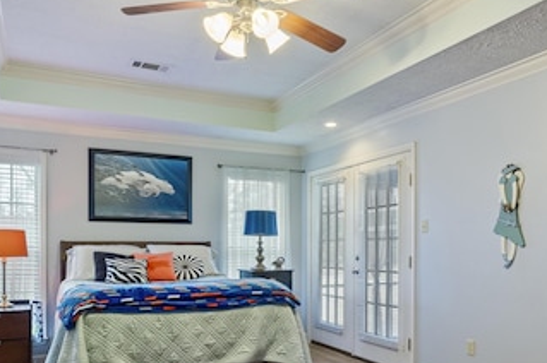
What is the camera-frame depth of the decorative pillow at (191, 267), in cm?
507.4
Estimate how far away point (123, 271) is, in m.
4.621
